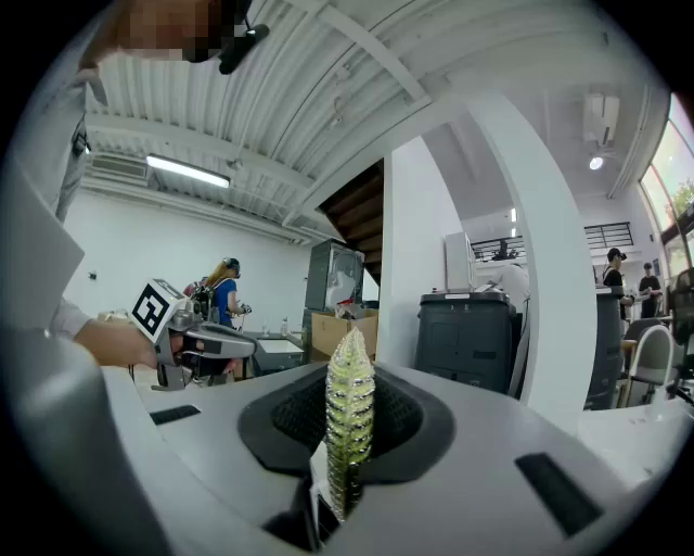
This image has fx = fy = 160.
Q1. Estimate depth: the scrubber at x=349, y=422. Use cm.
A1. Maybe 6.8 cm.

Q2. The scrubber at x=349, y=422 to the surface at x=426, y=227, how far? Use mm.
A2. Straight line: 1962 mm.

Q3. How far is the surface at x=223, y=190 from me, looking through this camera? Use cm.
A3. Approximately 238.0 cm.

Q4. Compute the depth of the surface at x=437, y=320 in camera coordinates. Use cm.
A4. Roughly 92.2 cm from the viewpoint.

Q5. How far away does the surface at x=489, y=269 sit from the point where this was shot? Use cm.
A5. The camera is 469.1 cm from the surface at x=489, y=269.

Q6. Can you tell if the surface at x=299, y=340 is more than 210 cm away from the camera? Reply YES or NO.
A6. NO

